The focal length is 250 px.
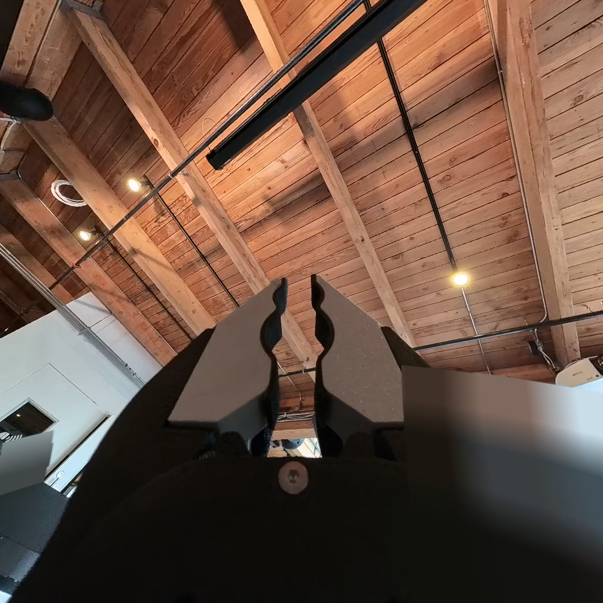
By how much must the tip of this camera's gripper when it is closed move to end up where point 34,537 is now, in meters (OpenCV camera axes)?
(-1.213, 1.088, 0.997)

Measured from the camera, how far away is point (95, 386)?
12.725 feet

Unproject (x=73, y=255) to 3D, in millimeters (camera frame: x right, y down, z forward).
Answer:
(-3237, -657, 3589)

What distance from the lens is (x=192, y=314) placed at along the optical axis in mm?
3432

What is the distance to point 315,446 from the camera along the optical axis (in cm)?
466.6

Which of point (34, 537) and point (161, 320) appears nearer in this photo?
point (34, 537)

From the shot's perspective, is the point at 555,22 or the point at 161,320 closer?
the point at 555,22

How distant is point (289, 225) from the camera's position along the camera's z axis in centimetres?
259.5

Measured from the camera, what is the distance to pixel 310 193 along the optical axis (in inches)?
93.09

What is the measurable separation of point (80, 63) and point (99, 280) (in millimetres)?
2556

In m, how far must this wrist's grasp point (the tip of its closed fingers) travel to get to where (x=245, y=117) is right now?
2.578

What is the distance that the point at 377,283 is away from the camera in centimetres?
234.7

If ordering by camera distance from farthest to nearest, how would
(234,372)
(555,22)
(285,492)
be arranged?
(555,22)
(234,372)
(285,492)

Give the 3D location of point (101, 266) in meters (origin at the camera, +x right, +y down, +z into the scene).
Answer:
(-3.016, -0.533, 3.818)

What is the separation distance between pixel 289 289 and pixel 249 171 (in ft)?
4.156

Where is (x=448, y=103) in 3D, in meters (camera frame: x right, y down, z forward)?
(1.031, -1.387, 1.769)

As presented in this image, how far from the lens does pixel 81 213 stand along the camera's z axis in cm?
337.3

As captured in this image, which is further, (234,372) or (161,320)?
(161,320)

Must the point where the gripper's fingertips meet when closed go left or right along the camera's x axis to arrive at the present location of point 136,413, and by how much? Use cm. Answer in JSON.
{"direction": "left", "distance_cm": 4.3}

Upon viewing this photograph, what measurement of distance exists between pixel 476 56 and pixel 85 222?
175.80 inches

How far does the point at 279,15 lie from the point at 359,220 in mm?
1540

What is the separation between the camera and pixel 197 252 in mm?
3133

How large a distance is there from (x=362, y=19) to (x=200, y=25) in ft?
4.564

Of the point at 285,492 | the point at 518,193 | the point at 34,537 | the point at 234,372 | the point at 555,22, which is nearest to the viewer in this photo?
the point at 285,492

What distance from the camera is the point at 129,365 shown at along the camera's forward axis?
4.359 metres

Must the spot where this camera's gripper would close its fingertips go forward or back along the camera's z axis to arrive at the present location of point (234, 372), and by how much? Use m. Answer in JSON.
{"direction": "back", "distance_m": 0.076}

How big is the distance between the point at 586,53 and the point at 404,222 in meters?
1.323
